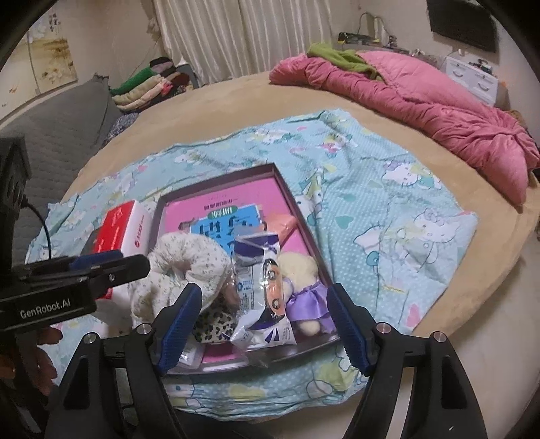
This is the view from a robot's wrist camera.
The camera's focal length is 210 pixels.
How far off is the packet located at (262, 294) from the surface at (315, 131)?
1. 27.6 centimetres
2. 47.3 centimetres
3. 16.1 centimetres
2
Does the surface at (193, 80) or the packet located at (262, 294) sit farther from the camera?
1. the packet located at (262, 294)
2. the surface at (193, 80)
2
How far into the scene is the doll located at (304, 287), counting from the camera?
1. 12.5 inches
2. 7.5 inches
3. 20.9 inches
2
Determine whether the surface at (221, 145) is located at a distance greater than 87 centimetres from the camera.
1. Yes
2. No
2
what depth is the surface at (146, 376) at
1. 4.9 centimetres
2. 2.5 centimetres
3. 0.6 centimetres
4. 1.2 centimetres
1
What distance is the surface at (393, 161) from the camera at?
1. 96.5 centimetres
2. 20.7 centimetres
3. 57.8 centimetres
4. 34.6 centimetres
4
